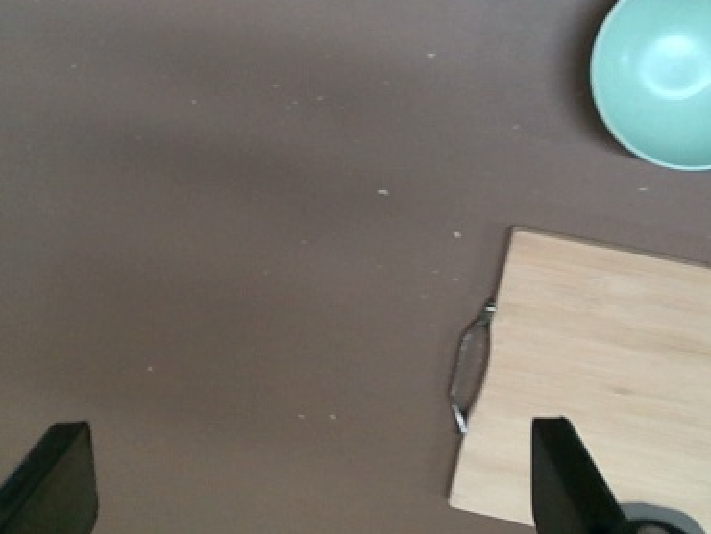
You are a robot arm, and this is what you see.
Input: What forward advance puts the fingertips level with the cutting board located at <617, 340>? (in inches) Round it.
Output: Something like 15 in.
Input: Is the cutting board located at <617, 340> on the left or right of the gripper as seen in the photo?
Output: From what I can see, right.
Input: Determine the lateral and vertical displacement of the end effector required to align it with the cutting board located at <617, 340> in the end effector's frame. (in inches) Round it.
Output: Go 8 in to the right and 5 in down.
